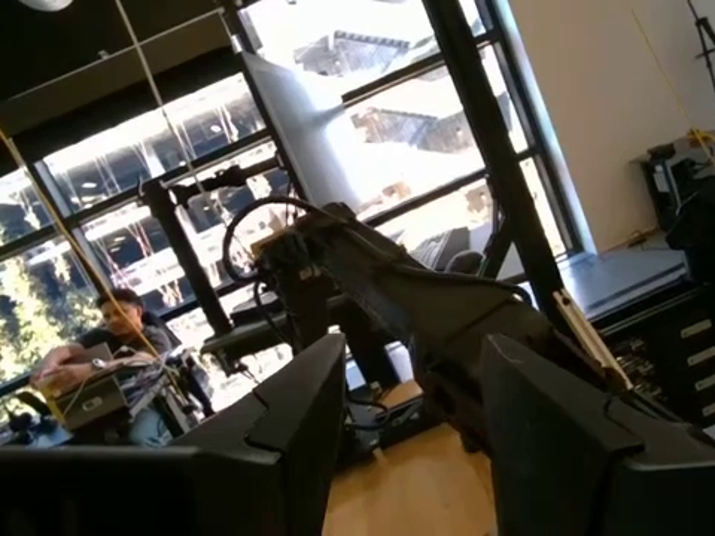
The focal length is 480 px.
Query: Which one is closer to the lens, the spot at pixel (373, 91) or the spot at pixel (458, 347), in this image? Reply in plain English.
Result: In this photo, of the spot at pixel (373, 91) and the spot at pixel (458, 347), the one closer to the camera is the spot at pixel (458, 347).
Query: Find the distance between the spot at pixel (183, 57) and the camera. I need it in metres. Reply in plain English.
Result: The range from the camera to the spot at pixel (183, 57) is 3.2m.
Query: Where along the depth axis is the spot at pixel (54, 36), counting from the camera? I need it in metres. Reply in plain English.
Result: The z-distance from the camera to the spot at pixel (54, 36) is 3.0m.
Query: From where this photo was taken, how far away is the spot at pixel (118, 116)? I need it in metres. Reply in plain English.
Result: Seen from the camera, the spot at pixel (118, 116) lies at a depth of 3.2m.
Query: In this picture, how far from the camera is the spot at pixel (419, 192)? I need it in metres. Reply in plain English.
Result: The estimated depth of the spot at pixel (419, 192) from the camera is 3.6m.
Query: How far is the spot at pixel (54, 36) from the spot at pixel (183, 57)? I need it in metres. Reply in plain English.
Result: As the crow flies, the spot at pixel (54, 36) to the spot at pixel (183, 57) is 0.8m.
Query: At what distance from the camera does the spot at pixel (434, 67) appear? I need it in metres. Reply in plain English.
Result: The spot at pixel (434, 67) appears at a camera distance of 3.4m.
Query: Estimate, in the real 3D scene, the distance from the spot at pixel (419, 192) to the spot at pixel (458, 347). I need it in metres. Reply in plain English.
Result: As the crow flies, the spot at pixel (419, 192) to the spot at pixel (458, 347) is 3.4m.
